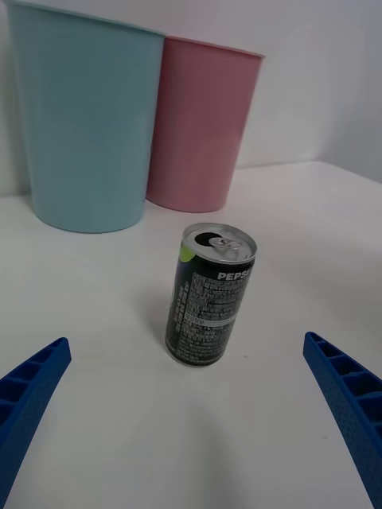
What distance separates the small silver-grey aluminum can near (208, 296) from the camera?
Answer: 210mm
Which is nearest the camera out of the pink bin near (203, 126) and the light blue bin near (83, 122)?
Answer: The light blue bin
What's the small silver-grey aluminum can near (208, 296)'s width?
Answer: 49mm
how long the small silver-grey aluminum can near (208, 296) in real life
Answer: 114mm
